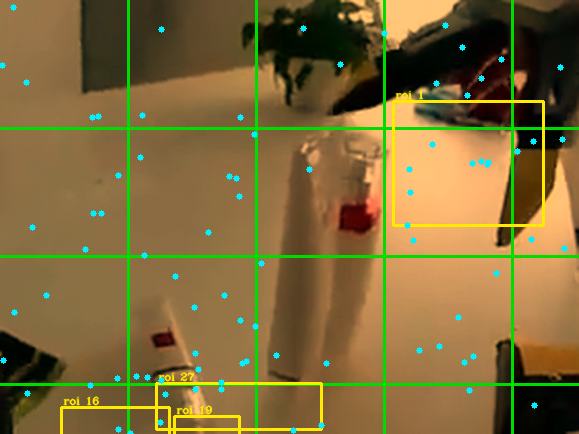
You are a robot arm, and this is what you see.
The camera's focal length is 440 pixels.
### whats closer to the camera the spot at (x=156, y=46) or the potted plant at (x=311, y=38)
the potted plant at (x=311, y=38)

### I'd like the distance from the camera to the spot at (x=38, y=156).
roughly 64.5 centimetres

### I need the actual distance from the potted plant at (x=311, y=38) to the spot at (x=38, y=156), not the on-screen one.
roughly 65.4 centimetres

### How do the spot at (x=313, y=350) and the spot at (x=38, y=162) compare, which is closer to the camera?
the spot at (x=313, y=350)

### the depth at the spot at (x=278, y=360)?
roughly 25.9 centimetres

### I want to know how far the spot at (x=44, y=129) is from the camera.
roughly 79.0 centimetres

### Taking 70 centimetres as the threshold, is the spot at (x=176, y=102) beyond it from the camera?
yes

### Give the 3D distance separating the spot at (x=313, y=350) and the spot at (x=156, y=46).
roughly 320.9 centimetres

